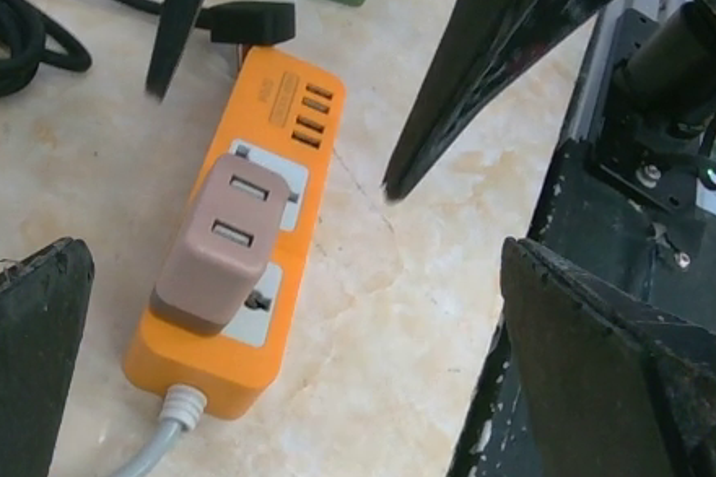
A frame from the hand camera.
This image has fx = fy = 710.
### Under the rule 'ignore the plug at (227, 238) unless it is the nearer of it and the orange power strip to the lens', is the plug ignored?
no

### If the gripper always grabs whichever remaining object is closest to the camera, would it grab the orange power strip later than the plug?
yes

